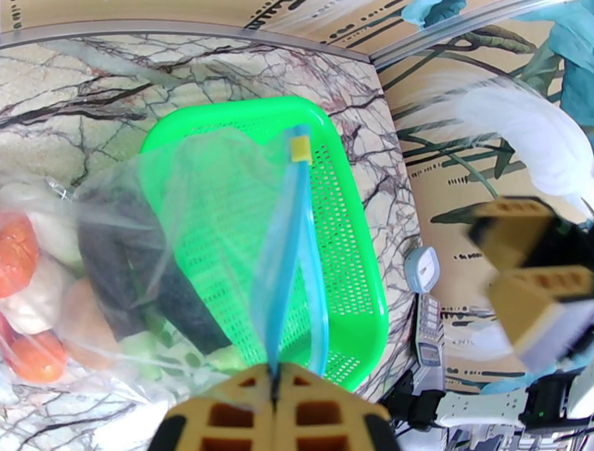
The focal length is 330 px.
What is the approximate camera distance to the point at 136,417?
282 millimetres

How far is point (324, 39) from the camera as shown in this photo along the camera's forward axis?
0.562 m

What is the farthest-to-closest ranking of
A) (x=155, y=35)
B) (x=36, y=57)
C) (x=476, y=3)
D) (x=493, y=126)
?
(x=493, y=126) → (x=476, y=3) → (x=155, y=35) → (x=36, y=57)

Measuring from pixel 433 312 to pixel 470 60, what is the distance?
61.2 centimetres

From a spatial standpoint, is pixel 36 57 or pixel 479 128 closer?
pixel 36 57

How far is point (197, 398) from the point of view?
0.069 meters

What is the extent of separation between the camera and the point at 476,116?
2.036 feet

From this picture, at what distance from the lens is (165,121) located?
0.273 metres

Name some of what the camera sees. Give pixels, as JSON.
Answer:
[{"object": "thin light-blue plastic zipper strip", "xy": [290, 275]}, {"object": "dark eggplant", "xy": [124, 275]}]

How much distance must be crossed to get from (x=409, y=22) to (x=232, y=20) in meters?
0.373

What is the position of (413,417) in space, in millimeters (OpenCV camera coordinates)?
(234, 378, 524)

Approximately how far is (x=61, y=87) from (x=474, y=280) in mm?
904

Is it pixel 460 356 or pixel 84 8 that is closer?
pixel 84 8

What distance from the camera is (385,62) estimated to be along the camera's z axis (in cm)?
71.3

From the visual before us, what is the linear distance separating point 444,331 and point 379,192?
472 mm

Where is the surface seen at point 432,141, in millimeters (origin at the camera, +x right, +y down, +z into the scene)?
(328, -199, 716)

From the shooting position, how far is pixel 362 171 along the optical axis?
2.014 feet

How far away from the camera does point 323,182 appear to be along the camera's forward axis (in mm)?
453
